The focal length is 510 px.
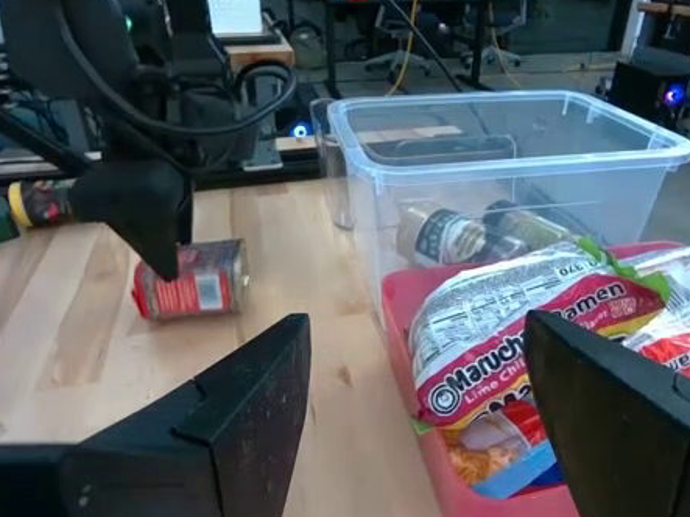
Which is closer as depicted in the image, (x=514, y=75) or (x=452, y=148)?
(x=452, y=148)

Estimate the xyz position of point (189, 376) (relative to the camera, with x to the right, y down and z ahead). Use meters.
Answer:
(-0.113, 0.086, 0.380)

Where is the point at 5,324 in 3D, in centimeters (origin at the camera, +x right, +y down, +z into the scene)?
(-28.2, 5.5, 44.1)

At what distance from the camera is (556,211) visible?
0.347 m

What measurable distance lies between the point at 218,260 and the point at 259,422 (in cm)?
35.5

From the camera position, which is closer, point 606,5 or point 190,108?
point 190,108

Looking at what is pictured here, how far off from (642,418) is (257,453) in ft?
0.186

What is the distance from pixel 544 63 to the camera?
4423 millimetres

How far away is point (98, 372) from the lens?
0.387 m

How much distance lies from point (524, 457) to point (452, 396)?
0.053m

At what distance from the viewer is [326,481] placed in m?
0.300

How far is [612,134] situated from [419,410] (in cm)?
33.3

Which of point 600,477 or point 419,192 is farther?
point 419,192

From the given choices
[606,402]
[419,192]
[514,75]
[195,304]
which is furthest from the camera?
[514,75]

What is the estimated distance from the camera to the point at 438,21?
424.7 centimetres

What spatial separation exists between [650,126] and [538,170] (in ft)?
0.529

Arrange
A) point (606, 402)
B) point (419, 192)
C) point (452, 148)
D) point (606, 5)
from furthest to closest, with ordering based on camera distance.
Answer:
point (606, 5) → point (452, 148) → point (419, 192) → point (606, 402)

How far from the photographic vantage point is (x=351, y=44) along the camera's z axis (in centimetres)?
439.9

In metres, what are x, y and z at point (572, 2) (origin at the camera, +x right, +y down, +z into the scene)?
(2.063, -2.325, 4.432)

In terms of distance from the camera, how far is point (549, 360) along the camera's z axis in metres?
0.104

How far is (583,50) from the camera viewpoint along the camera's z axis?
4600 millimetres

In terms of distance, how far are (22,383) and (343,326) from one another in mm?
237

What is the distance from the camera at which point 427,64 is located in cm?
442.3
